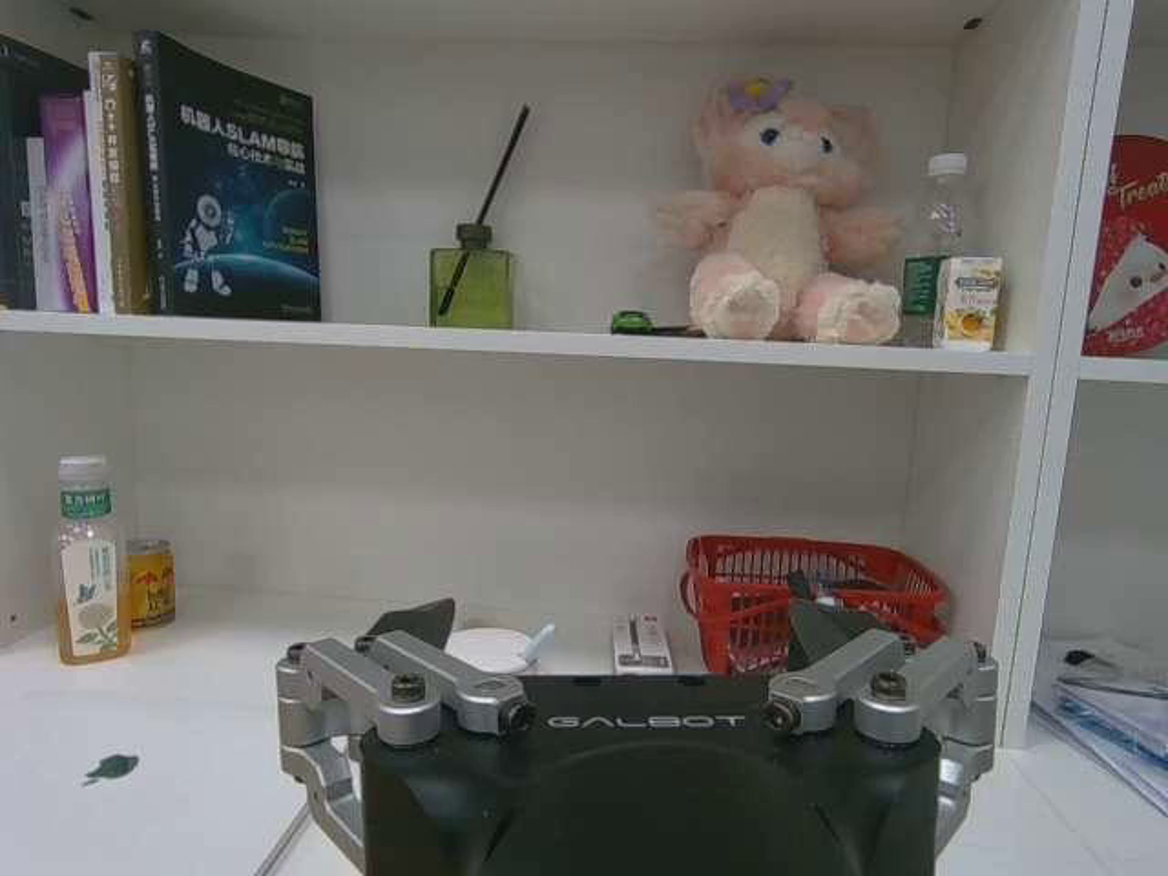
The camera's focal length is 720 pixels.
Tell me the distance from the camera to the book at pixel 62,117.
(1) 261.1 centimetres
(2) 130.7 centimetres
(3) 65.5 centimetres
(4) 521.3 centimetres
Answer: (3) 65.5 centimetres
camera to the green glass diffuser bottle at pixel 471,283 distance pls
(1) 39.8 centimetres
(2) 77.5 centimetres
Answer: (2) 77.5 centimetres
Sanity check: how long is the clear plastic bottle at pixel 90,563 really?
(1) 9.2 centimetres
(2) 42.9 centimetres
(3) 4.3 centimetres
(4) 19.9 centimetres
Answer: (4) 19.9 centimetres
